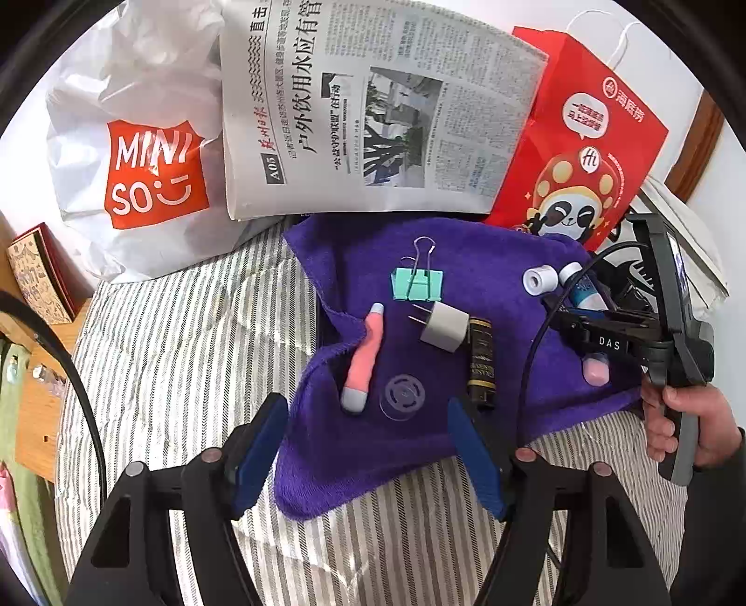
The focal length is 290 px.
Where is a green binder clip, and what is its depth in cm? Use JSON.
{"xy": [417, 282], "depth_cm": 23.5}
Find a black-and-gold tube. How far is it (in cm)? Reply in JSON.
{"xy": [481, 361], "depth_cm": 20.5}
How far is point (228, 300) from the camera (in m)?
0.22
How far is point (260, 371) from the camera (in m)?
0.19
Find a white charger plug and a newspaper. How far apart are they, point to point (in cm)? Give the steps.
White charger plug: pixel (445, 332), depth ≈ 20.2 cm
Newspaper: pixel (373, 107), depth ≈ 17.6 cm
Difference across the image ≈ 18.1 cm
Depth difference = 20.2 − 17.6 = 2.6 cm
Distance = √(difference across the image² + depth difference²) = √(18.1² + 2.6²) = 18.3 cm
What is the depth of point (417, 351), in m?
0.21
